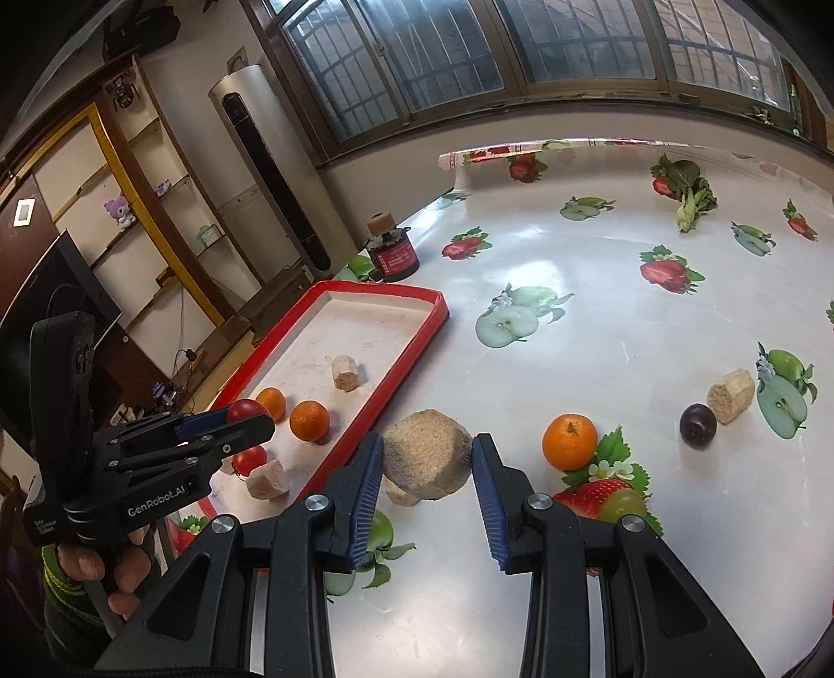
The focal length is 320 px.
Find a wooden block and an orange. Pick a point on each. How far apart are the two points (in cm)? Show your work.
Wooden block: at (345, 373), depth ≈ 28.4 cm
Orange: at (568, 441), depth ≈ 16.7 cm
Difference across the image ≈ 15.8 cm
Depth difference = 28.4 − 16.7 = 11.7 cm
Straight-line distance = √(difference across the image² + depth difference²) = √(15.8² + 11.7²) = 19.7 cm
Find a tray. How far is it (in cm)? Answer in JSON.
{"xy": [383, 326], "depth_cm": 34.6}
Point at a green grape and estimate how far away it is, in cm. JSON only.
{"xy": [624, 502], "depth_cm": 13.6}
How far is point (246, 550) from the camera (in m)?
0.061
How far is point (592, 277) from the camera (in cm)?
29.0
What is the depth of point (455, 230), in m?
0.472
